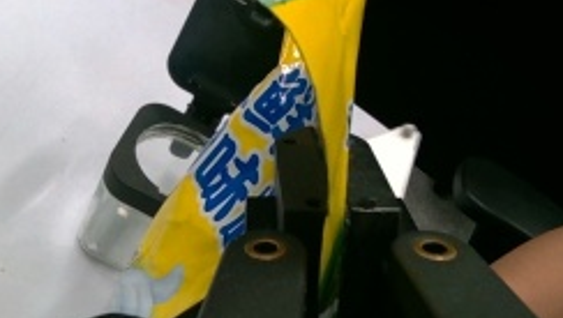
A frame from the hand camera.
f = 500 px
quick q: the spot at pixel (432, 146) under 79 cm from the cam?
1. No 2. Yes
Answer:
1.
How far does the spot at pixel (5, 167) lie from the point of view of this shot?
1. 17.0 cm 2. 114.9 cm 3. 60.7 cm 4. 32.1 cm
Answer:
4.
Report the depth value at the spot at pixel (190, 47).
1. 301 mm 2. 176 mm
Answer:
1.
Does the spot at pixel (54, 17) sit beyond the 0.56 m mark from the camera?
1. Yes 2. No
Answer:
2.
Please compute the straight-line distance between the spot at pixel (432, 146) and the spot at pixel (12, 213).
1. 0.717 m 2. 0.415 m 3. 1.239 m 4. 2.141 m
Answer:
3.
